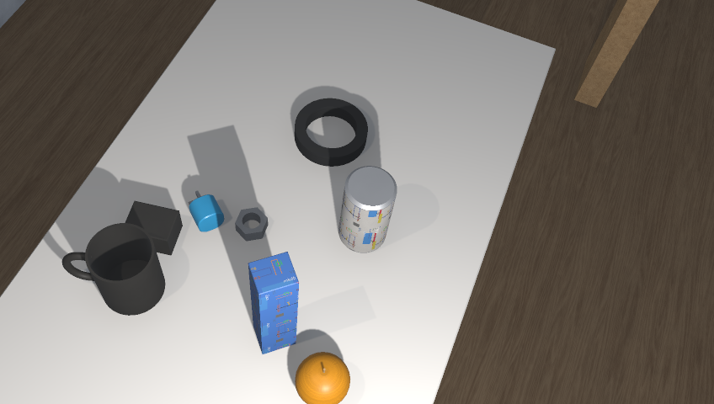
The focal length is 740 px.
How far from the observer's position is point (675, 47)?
8.327 feet

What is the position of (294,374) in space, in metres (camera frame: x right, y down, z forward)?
(-0.078, 0.213, 0.916)

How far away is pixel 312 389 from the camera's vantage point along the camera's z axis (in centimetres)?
85.4

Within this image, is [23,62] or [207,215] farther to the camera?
[23,62]

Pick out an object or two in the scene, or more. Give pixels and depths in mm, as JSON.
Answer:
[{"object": "box", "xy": [274, 301], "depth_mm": 798}, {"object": "charger", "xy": [206, 212], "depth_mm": 977}, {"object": "nut", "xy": [249, 216], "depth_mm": 1013}]

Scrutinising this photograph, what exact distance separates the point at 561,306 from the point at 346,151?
1.141 meters

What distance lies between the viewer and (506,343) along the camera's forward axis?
6.311 feet

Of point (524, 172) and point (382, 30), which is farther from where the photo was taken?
point (524, 172)

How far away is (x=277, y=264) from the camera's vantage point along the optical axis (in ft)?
2.583

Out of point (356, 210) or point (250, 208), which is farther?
point (250, 208)

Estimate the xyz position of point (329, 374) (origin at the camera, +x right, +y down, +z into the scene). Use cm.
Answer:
(-3.2, 19.9, 85.8)

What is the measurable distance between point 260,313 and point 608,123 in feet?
5.935

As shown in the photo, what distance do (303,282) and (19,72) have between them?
5.404 ft

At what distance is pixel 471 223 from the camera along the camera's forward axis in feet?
3.448

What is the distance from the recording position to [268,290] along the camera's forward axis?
0.771 metres

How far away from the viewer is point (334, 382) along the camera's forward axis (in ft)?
2.810

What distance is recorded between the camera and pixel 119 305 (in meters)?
0.912

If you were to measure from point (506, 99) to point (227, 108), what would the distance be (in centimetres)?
43.6
